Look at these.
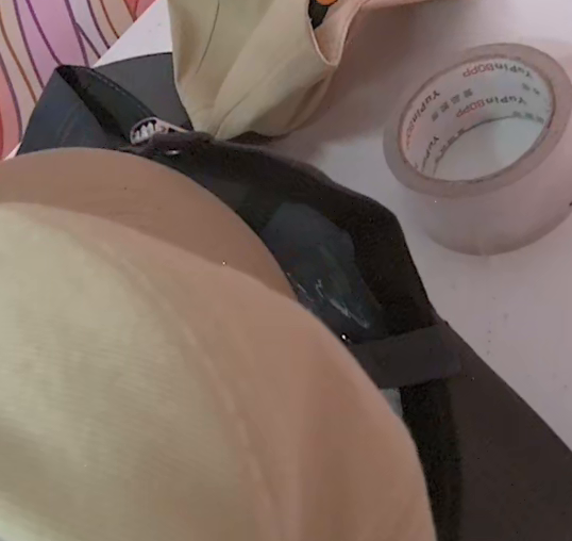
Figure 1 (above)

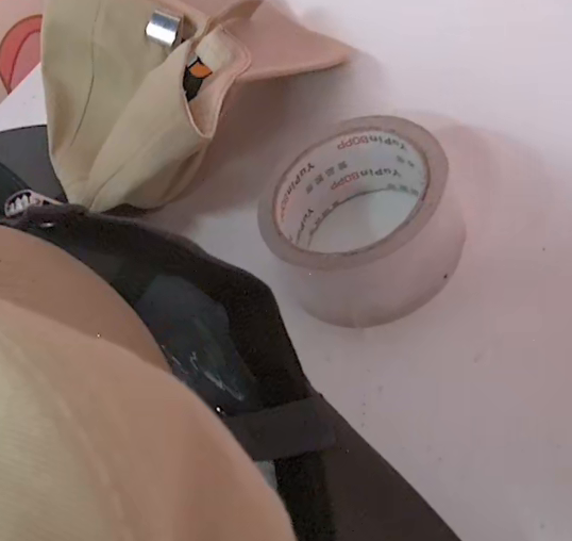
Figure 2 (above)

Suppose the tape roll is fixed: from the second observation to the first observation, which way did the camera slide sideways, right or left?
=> left
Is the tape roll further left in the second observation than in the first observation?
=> yes
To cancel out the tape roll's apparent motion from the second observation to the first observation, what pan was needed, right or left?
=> right
